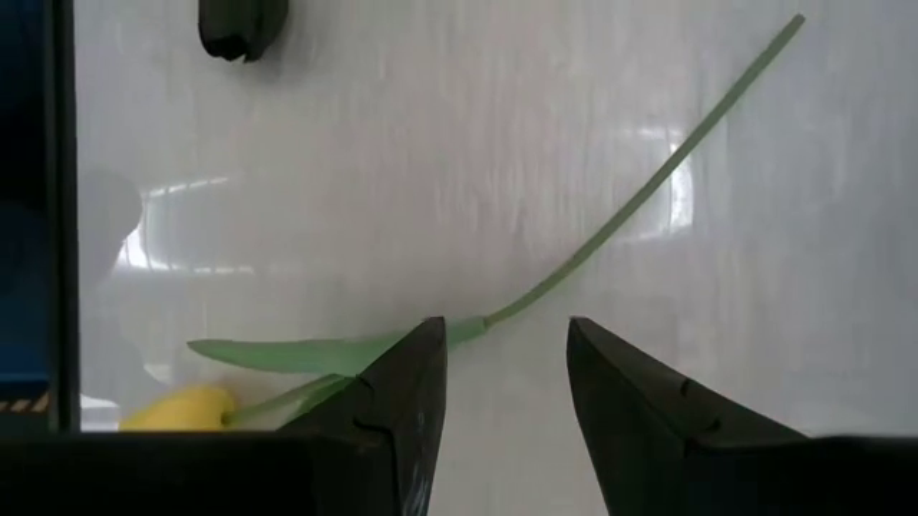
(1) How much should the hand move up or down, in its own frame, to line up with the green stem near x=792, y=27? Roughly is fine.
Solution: 0.08 m up
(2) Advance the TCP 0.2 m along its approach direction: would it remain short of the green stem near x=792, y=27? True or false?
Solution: false
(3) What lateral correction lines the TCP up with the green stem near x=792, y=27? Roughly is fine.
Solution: 0.12 m right
